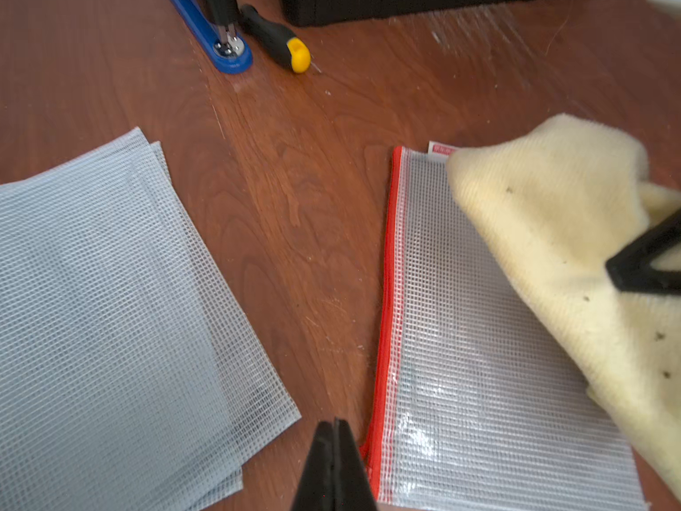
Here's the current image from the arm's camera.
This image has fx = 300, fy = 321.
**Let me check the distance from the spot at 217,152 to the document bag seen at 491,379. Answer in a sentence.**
The estimated distance from the document bag seen at 491,379 to the spot at 217,152 is 263 millimetres.

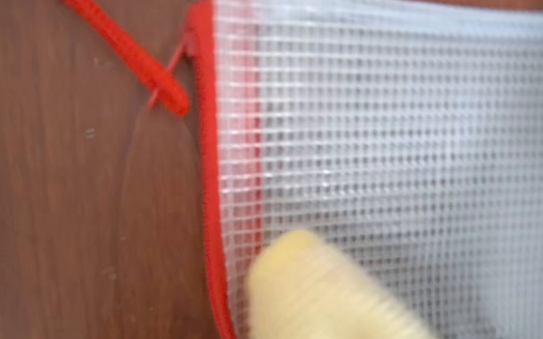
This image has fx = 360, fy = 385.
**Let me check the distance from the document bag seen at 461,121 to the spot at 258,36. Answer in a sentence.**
The estimated distance from the spot at 258,36 to the document bag seen at 461,121 is 59 millimetres.

